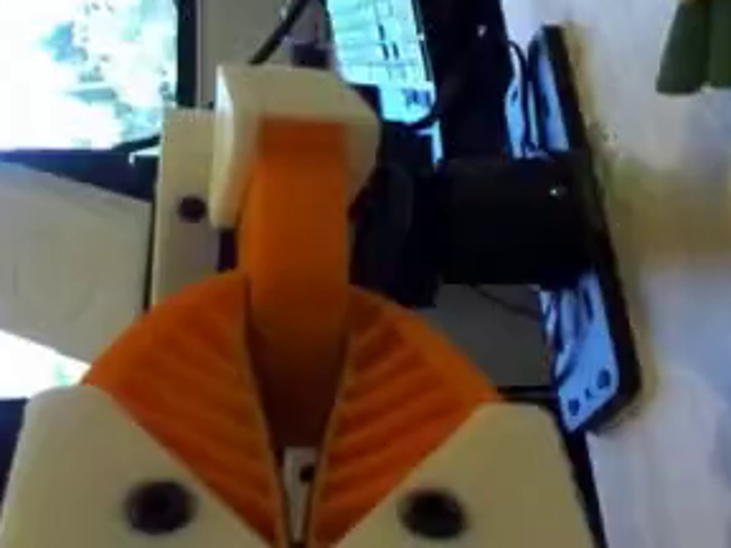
**Could you estimate how far point 102,49 is from the camera? Answer in millimetres.**
approximately 3103 mm

**Could you estimate how far point 341,346 is from the camera? Answer in millimetres.**
approximately 173 mm

**Could you estimate how far point 69,120 is from the camera? Answer in millimetres.**
approximately 3019 mm

**Could you estimate how far point 82,435 is from the camera? Answer in millimetres.**
approximately 139 mm

**Could you estimate how far point 381,338 is from the camera? Answer in millimetres.**
approximately 172 mm

**Could you estimate how far point 513,229 is from the camera? Answer in millimetres.**
approximately 439 mm

